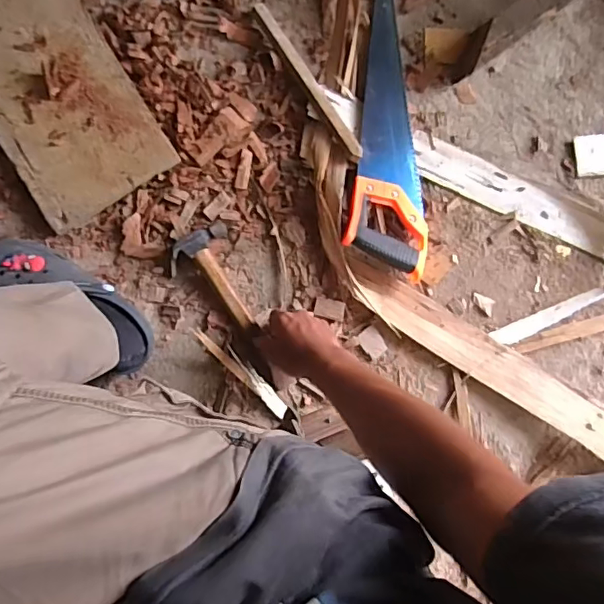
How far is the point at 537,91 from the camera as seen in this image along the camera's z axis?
818 mm

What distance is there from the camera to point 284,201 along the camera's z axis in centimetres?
74.6

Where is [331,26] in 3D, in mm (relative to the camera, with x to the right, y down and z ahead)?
(43, -401, 776)

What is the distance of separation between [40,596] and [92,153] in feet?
1.80

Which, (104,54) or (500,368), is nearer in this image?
(104,54)

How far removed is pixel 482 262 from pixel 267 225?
0.32 m

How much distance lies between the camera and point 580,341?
79.5 centimetres

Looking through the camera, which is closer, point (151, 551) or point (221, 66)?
point (151, 551)

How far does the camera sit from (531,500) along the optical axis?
287 millimetres

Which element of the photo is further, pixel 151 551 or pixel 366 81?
pixel 366 81

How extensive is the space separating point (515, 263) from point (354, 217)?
262mm

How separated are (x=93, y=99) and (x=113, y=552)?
591 millimetres

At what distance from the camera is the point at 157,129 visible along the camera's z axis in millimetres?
703

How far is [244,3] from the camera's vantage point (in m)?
0.77

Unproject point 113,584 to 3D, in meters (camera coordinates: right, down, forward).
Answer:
(-0.107, 0.161, 0.297)

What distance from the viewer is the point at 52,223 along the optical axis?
68.3 centimetres

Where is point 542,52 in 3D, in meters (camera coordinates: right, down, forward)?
(0.372, -0.386, 0.824)

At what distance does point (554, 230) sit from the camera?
802mm

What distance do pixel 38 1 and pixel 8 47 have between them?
0.242 ft

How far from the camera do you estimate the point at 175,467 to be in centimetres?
33.4

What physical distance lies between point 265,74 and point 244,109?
6.1 centimetres

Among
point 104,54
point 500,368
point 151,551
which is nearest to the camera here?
point 151,551

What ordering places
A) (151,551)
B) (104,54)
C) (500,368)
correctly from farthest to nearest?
(500,368) > (104,54) > (151,551)
